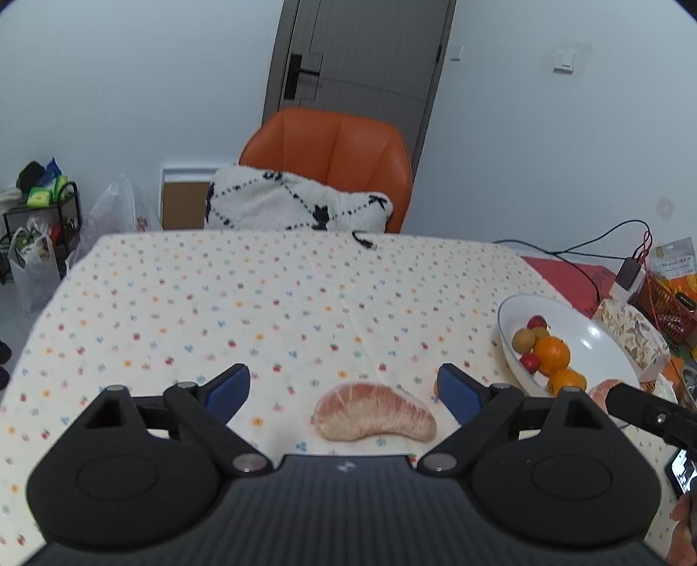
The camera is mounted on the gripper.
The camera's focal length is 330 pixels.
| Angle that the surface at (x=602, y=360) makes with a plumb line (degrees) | 55 |
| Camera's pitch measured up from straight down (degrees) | 58 |
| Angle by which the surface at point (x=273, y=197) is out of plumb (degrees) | 33 |
